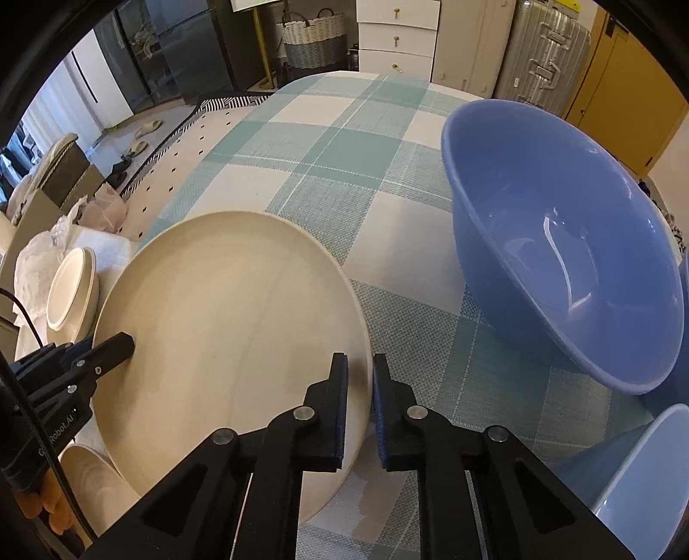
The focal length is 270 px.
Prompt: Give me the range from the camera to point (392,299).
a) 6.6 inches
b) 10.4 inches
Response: a

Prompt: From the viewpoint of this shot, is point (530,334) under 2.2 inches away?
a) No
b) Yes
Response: a

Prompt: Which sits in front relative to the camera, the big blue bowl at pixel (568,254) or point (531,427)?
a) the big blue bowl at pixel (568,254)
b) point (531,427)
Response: b

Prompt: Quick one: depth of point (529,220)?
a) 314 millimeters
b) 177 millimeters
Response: b

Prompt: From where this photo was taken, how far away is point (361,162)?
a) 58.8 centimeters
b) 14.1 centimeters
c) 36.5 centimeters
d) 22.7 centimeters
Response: d

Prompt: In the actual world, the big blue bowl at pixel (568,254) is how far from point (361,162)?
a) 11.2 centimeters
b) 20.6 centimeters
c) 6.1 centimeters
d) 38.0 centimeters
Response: b

